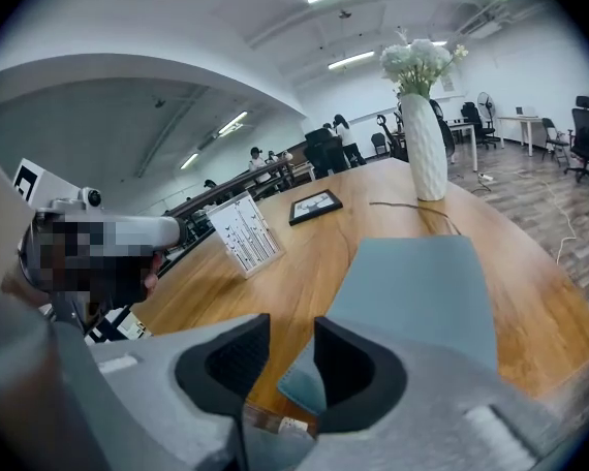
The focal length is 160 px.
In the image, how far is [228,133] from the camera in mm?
4812

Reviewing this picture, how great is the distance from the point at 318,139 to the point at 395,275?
6.613ft

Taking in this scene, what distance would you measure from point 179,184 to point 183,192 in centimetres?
37.8

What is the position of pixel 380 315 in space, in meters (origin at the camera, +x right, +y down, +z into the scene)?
(0.083, 0.077, 0.130)

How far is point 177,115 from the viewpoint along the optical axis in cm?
271.2

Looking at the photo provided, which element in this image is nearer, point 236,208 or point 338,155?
point 236,208

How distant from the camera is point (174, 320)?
0.25 metres

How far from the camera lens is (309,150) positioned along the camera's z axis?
74.56 inches

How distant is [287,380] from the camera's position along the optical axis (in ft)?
0.37

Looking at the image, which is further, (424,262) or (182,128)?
(182,128)

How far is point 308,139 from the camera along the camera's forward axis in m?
1.79

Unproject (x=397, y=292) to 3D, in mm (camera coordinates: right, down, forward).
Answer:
(107, 59, 141)

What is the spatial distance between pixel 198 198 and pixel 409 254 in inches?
41.89

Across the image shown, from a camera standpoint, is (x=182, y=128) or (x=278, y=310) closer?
(x=278, y=310)

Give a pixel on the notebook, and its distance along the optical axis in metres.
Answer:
(422, 287), 0.130 metres

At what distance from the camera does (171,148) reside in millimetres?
3929

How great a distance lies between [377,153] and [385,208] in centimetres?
547.5

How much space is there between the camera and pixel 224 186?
109.2 cm
